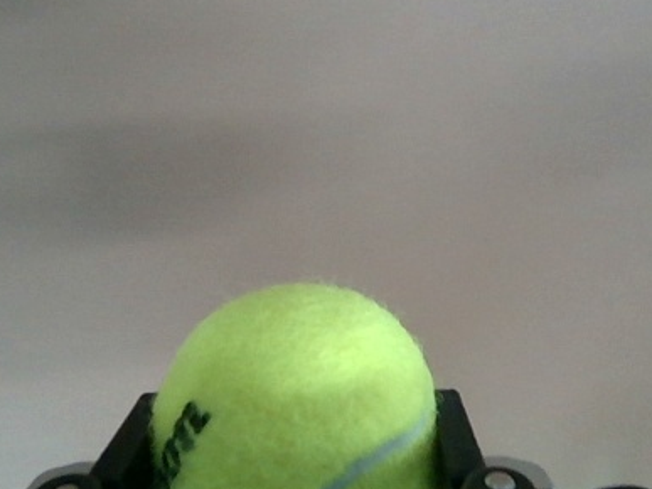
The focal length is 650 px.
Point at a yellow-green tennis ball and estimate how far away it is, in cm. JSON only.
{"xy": [295, 412], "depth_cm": 12.1}
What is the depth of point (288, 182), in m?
0.369
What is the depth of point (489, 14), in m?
0.337
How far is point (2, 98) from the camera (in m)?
0.329
